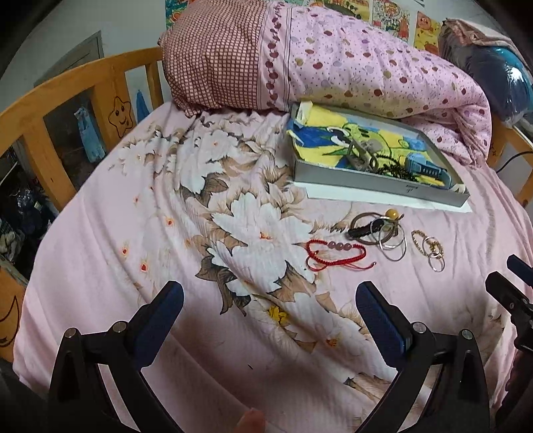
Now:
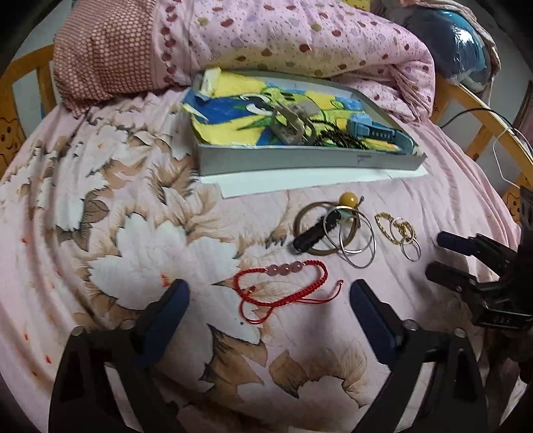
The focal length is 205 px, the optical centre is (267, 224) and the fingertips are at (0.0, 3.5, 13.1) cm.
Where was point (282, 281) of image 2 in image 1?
[336, 252]
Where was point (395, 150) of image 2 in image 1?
[438, 184]
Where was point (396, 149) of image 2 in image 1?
[440, 185]
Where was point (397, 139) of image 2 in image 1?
[442, 176]
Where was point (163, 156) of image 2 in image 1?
[269, 162]
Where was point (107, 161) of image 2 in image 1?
[224, 156]
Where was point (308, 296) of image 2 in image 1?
[351, 264]
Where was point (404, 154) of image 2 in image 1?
[446, 189]
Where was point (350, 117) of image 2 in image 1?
[408, 155]
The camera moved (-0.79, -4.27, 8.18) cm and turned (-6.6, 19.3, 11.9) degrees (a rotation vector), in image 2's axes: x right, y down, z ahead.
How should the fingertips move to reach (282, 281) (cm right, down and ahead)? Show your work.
Same point in image 1: (336, 252)
Lens distortion: small
Corrected for the turn = (336, 252) rotated by (6.6, -19.3, -11.9) degrees = (266, 220)
Parallax in y = 220 - 281 = -61 px
Pixels from centre = 220 - 224 = -4 px
Depth = (focal length * move down - pixels from centre * move ahead) / parallax = (205 * (-4.27) - (-4) * 8.18) / (-61) = (-875.35 - (-32.72)) / (-61) = -842.63 / (-61) = 13.8 cm
Right of the camera = (x - centre x) * depth / focal length = (282 - 267) * 13.8 / 205 = 1.0 cm
Down from the camera = (y - centre y) * depth / focal length = (281 - 224) * 13.8 / 205 = 3.8 cm
From the fingertips = (right, down, depth) - fingertips = (1.0, 3.8, 13.8) - (0.0, 3.5, 13.1) = (1.0, 0.3, 0.7) cm
Between the fingers? maybe
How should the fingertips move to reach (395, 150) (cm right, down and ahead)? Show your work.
Same point in image 1: (438, 184)
Lens distortion: too large to triangulate
Depth by eye: about 23.2 cm
Right of the camera: about 17.9 cm
Down from the camera: about -10.4 cm
From the fingertips = (right, down, depth) - fingertips = (17.9, -10.4, 23.2) - (0.0, 3.5, 13.1) = (17.9, -13.9, 10.1) cm
Between the fingers? no
